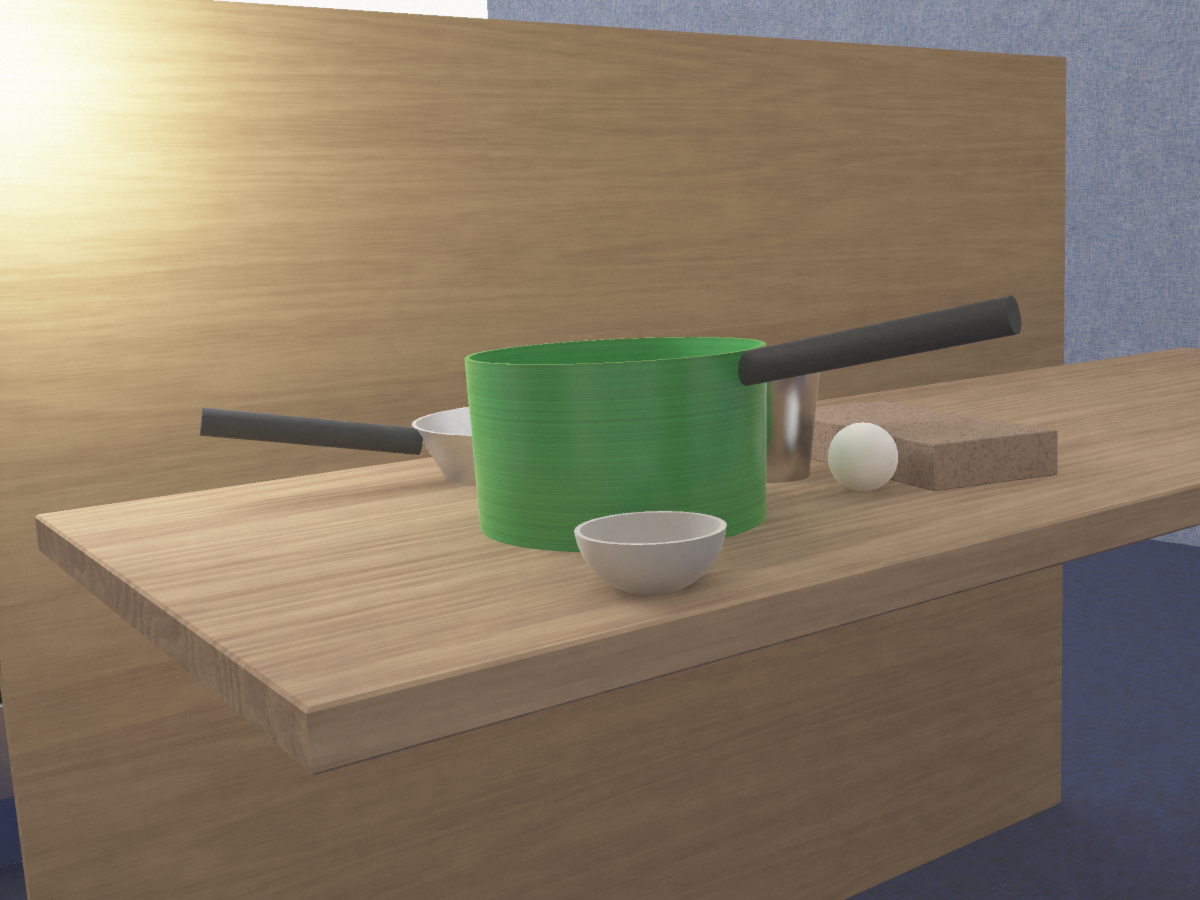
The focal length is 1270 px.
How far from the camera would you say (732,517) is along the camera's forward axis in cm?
79.6

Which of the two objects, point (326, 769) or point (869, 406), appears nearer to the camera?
point (326, 769)

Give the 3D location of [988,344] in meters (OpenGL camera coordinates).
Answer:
(0.582, 0.158, -1.910)

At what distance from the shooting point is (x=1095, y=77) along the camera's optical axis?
12.474ft

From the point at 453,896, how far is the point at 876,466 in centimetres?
85.5

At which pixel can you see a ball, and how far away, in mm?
(862,457), 891 mm

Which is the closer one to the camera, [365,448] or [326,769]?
[326,769]

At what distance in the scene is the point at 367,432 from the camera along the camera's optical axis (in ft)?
3.345

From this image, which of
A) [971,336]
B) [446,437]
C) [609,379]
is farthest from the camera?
[446,437]

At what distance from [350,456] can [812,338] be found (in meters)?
0.710

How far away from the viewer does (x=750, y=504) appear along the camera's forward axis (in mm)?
811

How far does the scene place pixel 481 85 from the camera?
54.81 inches

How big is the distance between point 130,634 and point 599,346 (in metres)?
0.600

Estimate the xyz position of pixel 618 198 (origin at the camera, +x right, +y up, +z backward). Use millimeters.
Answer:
(22, 298, -1508)

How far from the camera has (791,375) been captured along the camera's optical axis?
772 millimetres

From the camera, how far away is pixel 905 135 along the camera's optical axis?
1767 millimetres

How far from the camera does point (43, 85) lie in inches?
45.12

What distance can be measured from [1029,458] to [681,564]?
392mm

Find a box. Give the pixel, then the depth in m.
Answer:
(946,444), 0.903 m
